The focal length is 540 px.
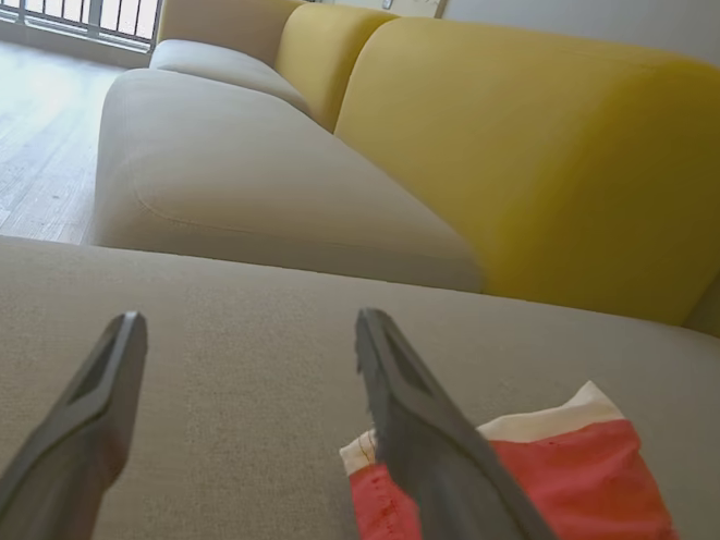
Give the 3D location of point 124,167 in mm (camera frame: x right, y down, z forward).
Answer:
(-343, -151, 732)

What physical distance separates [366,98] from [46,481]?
1.475m

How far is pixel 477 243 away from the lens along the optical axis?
93.4 centimetres

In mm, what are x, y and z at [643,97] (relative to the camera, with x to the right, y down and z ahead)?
(363, -226, 766)

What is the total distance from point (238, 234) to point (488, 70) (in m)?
0.603

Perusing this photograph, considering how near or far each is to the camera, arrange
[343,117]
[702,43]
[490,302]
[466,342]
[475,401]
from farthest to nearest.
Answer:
[343,117] → [702,43] → [490,302] → [466,342] → [475,401]

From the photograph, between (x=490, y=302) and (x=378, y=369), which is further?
(x=490, y=302)

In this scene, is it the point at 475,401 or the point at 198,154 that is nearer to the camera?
the point at 475,401

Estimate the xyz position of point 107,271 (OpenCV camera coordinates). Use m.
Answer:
(-0.198, 0.002, 0.393)

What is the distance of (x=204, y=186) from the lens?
0.695 metres

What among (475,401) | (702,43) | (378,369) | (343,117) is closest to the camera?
(378,369)

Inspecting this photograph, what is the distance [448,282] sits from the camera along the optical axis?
0.836 m

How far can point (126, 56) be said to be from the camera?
2.917 meters

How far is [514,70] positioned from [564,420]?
31.14 inches

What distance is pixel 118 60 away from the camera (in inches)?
114.59

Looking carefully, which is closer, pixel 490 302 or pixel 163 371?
pixel 163 371

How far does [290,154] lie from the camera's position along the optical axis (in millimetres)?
958

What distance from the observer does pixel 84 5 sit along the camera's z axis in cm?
287.9

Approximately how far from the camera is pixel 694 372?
22.85 inches

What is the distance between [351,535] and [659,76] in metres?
0.740

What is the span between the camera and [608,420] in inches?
11.65

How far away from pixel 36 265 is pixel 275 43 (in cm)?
229.0

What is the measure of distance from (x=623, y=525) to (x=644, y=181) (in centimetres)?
64.5
